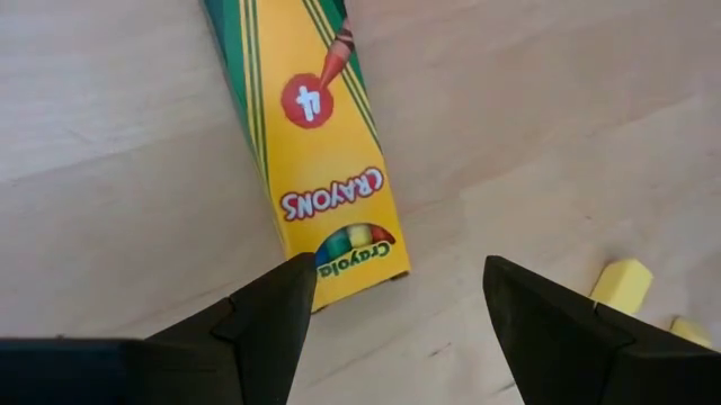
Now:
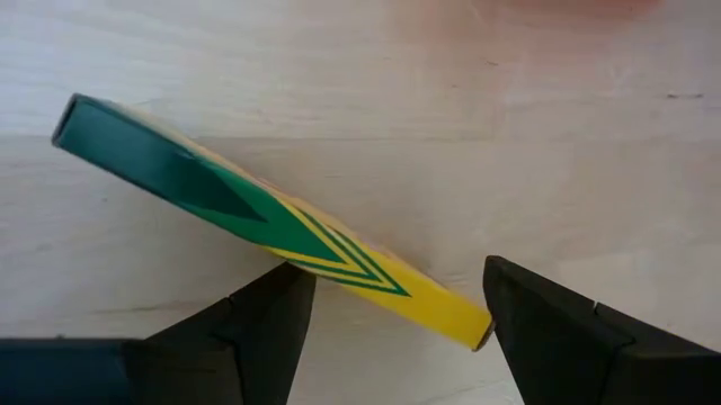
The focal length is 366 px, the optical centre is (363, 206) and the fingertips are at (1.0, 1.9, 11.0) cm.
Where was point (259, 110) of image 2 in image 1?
[73, 132]
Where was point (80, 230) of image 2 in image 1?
out of view
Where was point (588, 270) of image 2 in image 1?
[493, 192]
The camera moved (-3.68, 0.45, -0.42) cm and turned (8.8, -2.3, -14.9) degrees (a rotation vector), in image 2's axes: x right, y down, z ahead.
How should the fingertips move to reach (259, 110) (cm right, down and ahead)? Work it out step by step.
Same point in image 1: (73, 132)
Lens distortion: small
Without the rotation = (73, 132) rotated by (-8.8, 2.3, 14.9) degrees = (125, 124)
Parallax in x = 125 − 259 = -134 px
Pixels from centre = 125 − 363 = -238 px
Depth = (focal length × move right − pixels from centre × move ahead) / parallax = (366 × (-3.68) − (-238) × (-0.42)) / (-134) = (-1346.88 − 99.96) / (-134) = -1446.84 / (-134) = 10.8 cm
Right of the camera = (x − centre x) × depth / focal length = (259 − 363) × 10.8 / 366 = -3.1 cm
Down from the camera = (y − centre y) × depth / focal length = (110 − 206) × 10.8 / 366 = -2.8 cm
Offset = (right, down, depth) − fingertips = (-3.1, -2.8, 10.8) − (1.0, 1.9, 11.0) = (-4.1, -4.7, -0.2) cm
Would closing now pinch that exact spot? no
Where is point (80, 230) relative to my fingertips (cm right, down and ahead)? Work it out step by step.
Same point in image 1: out of view, so can't triangulate
Depth ≈ 9.5 cm
Right of the camera = (x − centre x) × depth / focal length = (80 − 363) × 9.5 / 366 = -7.3 cm
Down from the camera = (y − centre y) × depth / focal length = (230 − 206) × 9.5 / 366 = 0.6 cm
Offset = (right, down, depth) − fingertips = (-7.3, 0.6, 9.5) − (1.0, 1.9, 11.0) = (-8.3, -1.3, -1.5) cm
Would closing now pinch that exact spot? no
